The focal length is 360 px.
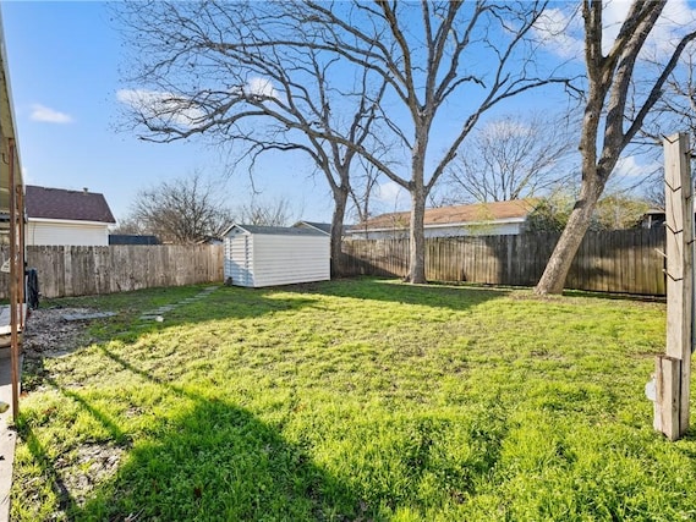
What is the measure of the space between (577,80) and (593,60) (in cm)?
311

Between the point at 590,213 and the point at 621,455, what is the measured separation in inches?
292

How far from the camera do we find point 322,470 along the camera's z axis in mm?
2025

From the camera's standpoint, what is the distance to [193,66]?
9826 mm

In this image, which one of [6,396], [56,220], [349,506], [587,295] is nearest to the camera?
[349,506]

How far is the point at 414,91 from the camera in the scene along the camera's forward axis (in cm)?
1080

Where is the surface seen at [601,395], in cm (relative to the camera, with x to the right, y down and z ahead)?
(205, 109, 290)

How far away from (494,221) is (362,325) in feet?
46.0

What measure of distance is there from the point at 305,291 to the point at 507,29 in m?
9.63

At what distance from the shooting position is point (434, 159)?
56.9ft

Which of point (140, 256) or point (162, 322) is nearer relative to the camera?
point (162, 322)

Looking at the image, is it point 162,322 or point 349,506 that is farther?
point 162,322

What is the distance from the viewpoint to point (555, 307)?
23.1 ft

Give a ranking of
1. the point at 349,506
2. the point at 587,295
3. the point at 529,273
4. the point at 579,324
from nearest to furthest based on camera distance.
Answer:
the point at 349,506 → the point at 579,324 → the point at 587,295 → the point at 529,273

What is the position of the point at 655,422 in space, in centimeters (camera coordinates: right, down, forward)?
(201, 106, 234)

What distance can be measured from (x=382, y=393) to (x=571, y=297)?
7.27 meters

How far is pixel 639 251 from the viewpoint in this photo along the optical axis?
876 centimetres

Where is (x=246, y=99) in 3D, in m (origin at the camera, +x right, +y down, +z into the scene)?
(-2.95, -4.69, 10.48)

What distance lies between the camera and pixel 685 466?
1.96 meters

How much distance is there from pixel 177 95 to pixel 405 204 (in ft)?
54.8

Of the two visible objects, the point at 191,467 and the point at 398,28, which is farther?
the point at 398,28

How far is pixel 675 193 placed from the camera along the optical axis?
7.67 ft

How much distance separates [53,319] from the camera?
6381 mm
